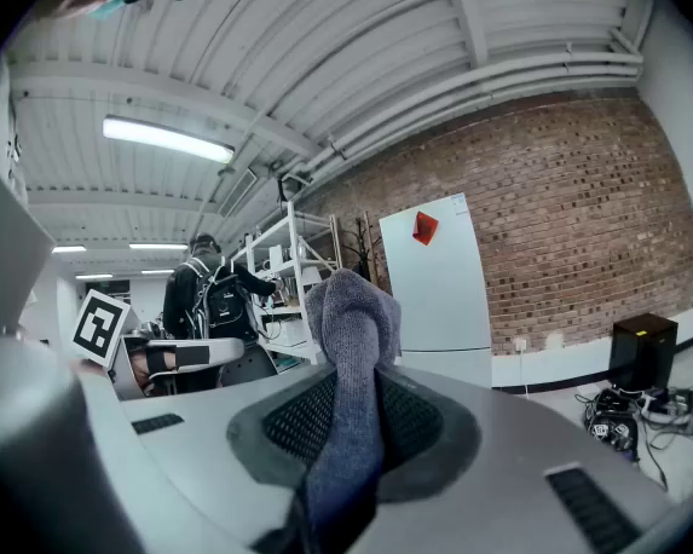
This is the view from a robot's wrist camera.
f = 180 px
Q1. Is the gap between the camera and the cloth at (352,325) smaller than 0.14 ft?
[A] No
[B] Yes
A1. [A]

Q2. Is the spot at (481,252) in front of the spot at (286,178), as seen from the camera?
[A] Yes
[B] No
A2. [A]

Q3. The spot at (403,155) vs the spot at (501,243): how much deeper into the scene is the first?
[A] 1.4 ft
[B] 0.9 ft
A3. [A]

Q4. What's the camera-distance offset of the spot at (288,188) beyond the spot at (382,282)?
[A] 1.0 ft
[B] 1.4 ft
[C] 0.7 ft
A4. [B]

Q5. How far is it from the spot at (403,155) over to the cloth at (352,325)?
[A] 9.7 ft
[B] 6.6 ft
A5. [B]

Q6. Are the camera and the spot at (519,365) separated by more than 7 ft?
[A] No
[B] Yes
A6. [A]

